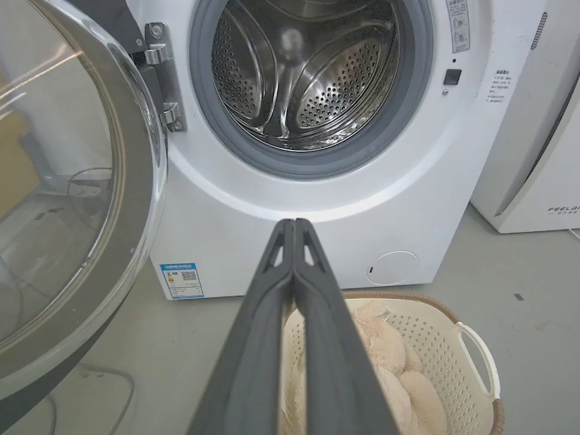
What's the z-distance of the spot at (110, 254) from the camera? roughly 30.8 cm
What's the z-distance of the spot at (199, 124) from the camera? roughly 44.3 cm
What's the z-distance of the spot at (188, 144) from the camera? roughly 45.9 cm
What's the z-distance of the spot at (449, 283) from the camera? roughly 72.5 cm
